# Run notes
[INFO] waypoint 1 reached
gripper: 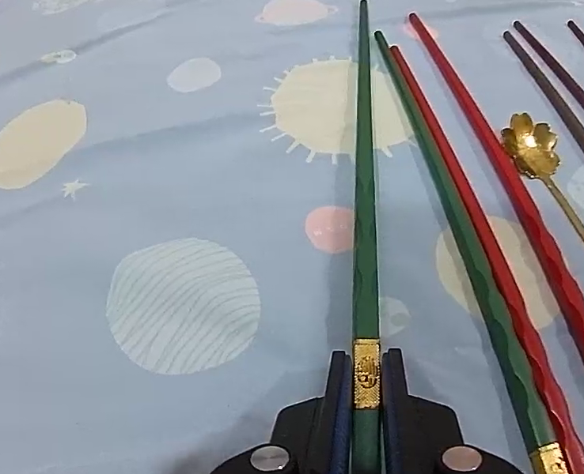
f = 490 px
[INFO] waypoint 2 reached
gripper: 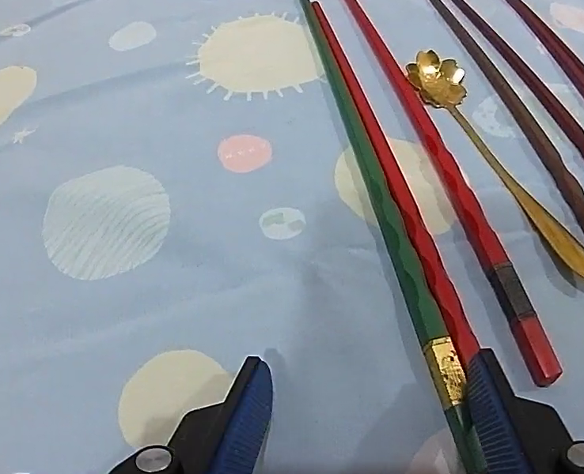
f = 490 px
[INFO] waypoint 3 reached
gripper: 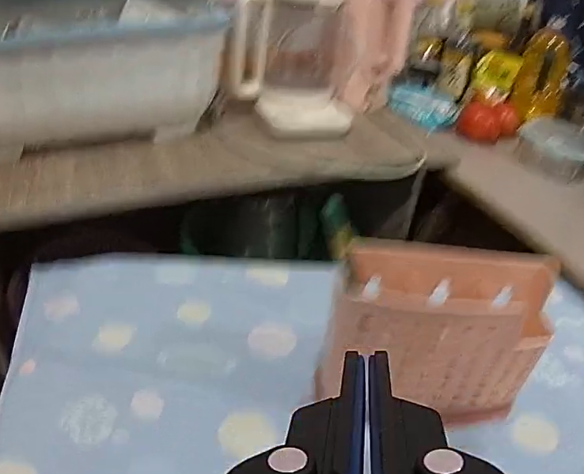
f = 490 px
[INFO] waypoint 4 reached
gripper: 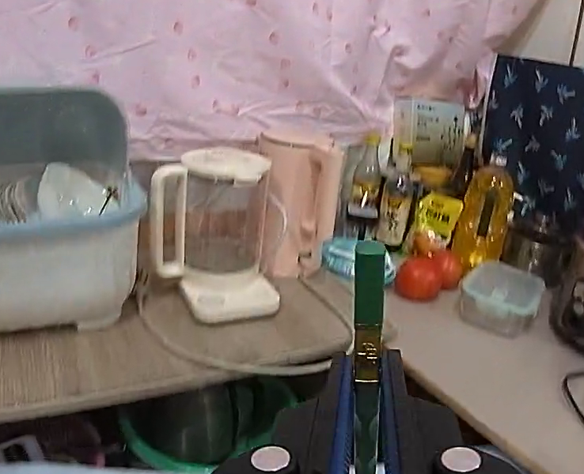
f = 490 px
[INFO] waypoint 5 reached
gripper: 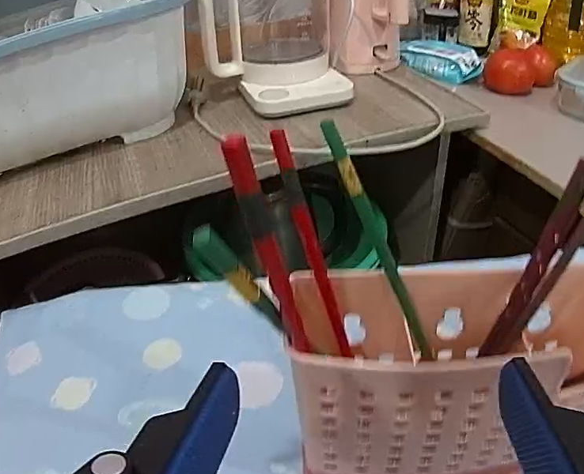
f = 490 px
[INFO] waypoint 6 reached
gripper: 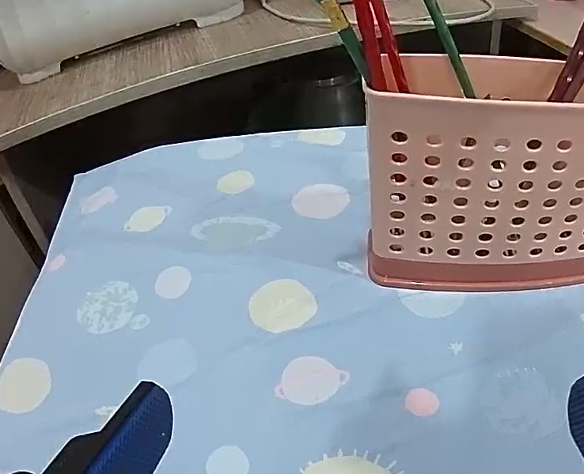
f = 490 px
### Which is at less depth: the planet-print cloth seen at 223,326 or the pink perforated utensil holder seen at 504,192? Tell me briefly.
The pink perforated utensil holder.

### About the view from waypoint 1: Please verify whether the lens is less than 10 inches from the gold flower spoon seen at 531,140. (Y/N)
Y

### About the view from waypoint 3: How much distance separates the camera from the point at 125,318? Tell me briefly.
It's 18.4 inches away.

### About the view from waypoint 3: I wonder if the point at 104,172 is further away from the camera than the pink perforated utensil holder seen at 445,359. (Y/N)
Y

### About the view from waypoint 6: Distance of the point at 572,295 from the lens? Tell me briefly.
About 11.7 inches from the camera.

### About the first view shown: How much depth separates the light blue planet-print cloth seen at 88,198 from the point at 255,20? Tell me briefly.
About 2.6 inches further away.

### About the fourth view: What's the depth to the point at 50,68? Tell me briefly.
27.2 inches or so.

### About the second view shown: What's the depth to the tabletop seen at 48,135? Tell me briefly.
Roughly 7.2 inches from the viewpoint.

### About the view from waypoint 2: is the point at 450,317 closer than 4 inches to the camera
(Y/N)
N

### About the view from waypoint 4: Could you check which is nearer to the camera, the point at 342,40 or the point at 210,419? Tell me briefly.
It's the point at 210,419.

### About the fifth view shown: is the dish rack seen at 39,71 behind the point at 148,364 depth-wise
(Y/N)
Y

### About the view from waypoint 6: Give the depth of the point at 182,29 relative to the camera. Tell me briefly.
Looks like 24.3 inches.

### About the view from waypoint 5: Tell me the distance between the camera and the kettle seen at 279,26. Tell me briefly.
It's 24.0 inches away.

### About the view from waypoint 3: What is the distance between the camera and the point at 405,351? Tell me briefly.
About 13.6 inches.

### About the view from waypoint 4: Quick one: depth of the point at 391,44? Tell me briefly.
Looks like 40.9 inches.

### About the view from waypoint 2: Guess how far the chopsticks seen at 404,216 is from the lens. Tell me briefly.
It's roughly 6.1 inches from the lens.

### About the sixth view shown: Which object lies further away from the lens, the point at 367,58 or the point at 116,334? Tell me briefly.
Farther: the point at 116,334

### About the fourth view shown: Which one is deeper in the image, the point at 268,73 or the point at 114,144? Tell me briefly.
The point at 268,73, I'd say.

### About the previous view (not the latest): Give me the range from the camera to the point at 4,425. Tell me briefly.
It's 13.3 inches away.

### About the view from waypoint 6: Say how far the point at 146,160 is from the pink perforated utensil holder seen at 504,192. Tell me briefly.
I'd say 14.5 inches.

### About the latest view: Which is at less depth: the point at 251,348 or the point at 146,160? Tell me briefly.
The point at 251,348, by the look of it.

